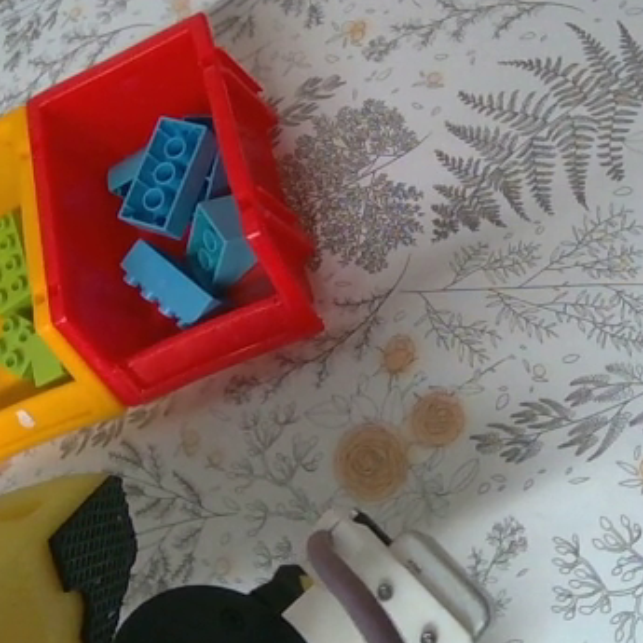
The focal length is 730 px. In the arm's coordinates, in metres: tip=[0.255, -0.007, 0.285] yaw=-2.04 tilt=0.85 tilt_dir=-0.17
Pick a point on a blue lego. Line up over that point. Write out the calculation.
Blue lego: pixel (164, 286)
Going straight down, the gripper lands at: (591, 498)
Error right in the image ~ -0.214 m
Error up in the image ~ 0.113 m
Image right, in the arm's axes = (cos(yaw), sin(yaw)) = (cos(-2.04), sin(-2.04)) = (-0.452, -0.892)
Image up, in the arm's axes = (-sin(yaw), cos(yaw)) = (0.892, -0.452)
Move = error right * image right + error up * image up = -0.214 * (-0.452, -0.892) + 0.113 * (0.892, -0.452) = (0.198, 0.140) m
Target = tip + move = (0.255, -0.007) + (0.198, 0.140) = (0.453, 0.133) m
Length of the move = sqrt(0.198**2 + 0.140**2) = 0.242 m
Already lined up (within 0.02 m)? 0.242 >= 0.02, so no
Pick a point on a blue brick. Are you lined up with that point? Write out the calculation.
Blue brick: pixel (218, 252)
Going straight down, the gripper lands at: (591, 498)
Error right in the image ~ -0.188 m
Error up in the image ~ 0.132 m
Image right, in the arm's axes = (cos(yaw), sin(yaw)) = (cos(-2.04), sin(-2.04)) = (-0.452, -0.892)
Image up, in the arm's axes = (-sin(yaw), cos(yaw)) = (0.892, -0.452)
Move = error right * image right + error up * image up = -0.188 * (-0.452, -0.892) + 0.132 * (0.892, -0.452) = (0.203, 0.108) m
Target = tip + move = (0.255, -0.007) + (0.203, 0.108) = (0.458, 0.101) m
Length of the move = sqrt(0.203**2 + 0.108**2) = 0.230 m
Lined up (within 0.02 m)? 0.230 >= 0.02, so no
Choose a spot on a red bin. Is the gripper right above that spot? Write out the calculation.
Red bin: pixel (90, 122)
Going straight down, the gripper lands at: (591, 498)
Error right in the image ~ -0.262 m
Error up in the image ~ 0.212 m
Image right, in the arm's axes = (cos(yaw), sin(yaw)) = (cos(-2.04), sin(-2.04)) = (-0.452, -0.892)
Image up, in the arm's axes = (-sin(yaw), cos(yaw)) = (0.892, -0.452)
Move = error right * image right + error up * image up = -0.262 * (-0.452, -0.892) + 0.212 * (0.892, -0.452) = (0.308, 0.138) m
Target = tip + move = (0.255, -0.007) + (0.308, 0.138) = (0.563, 0.131) m
Length of the move = sqrt(0.308**2 + 0.138**2) = 0.338 m
Lined up (within 0.02 m)? 0.338 >= 0.02, so no
